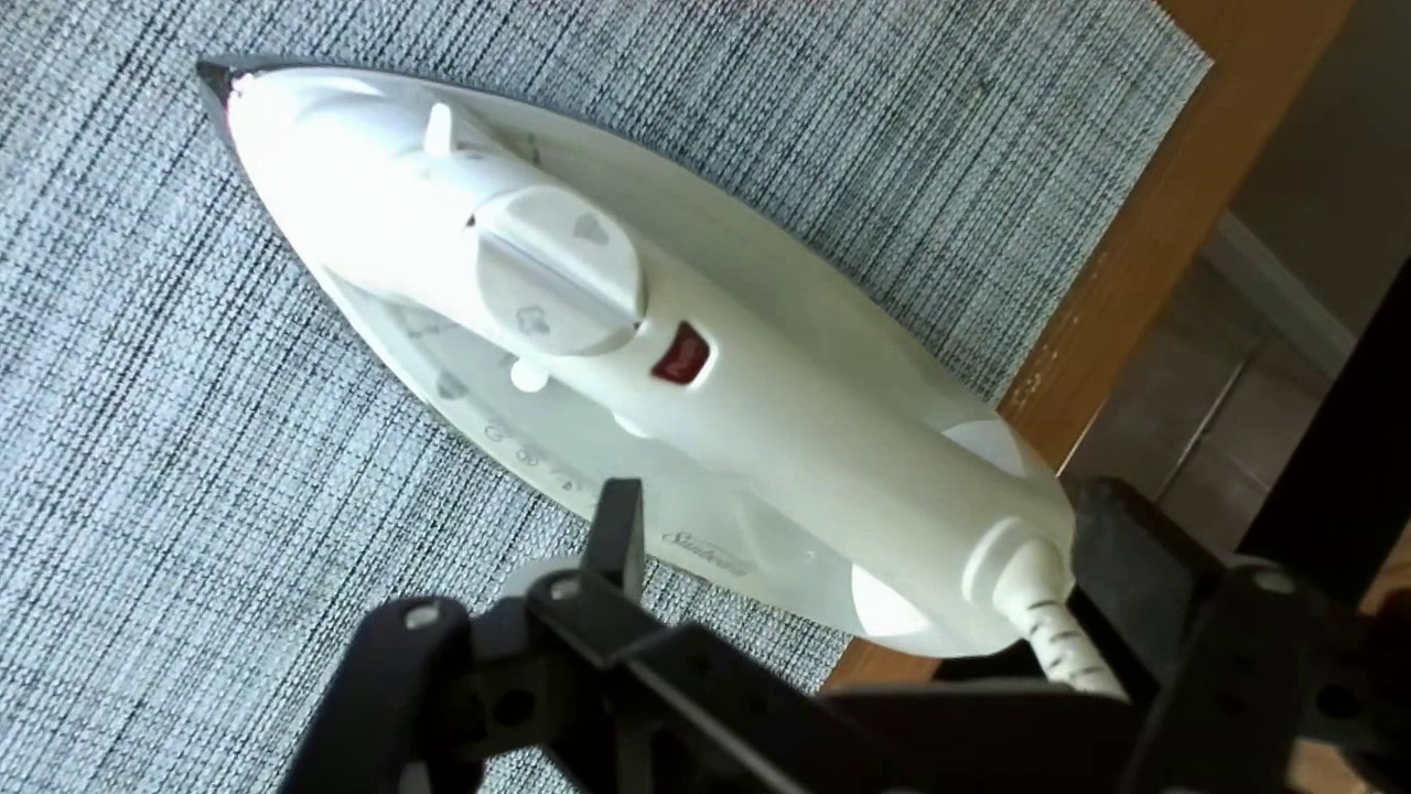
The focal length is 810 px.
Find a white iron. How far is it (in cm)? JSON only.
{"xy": [620, 329], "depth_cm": 14.8}
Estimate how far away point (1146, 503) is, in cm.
14.0
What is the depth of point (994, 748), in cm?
8.7
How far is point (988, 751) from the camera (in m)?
0.09
